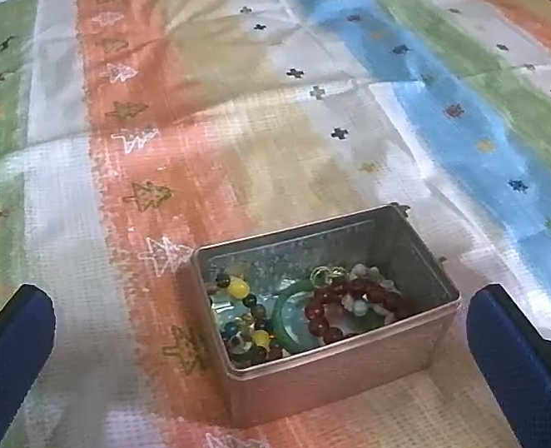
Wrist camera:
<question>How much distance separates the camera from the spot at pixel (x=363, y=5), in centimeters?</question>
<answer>Maybe 69 centimeters.</answer>
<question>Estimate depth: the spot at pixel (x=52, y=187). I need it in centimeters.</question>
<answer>Maybe 41 centimeters.</answer>
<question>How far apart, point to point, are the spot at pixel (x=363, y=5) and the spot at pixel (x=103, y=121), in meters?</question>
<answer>That's roughly 0.43 meters.</answer>
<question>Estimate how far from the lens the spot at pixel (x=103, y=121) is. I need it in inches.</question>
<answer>Depth: 19 inches.</answer>
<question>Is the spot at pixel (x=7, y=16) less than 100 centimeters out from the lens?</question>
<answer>Yes</answer>
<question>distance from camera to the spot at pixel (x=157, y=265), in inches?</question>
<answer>That's 15 inches.</answer>
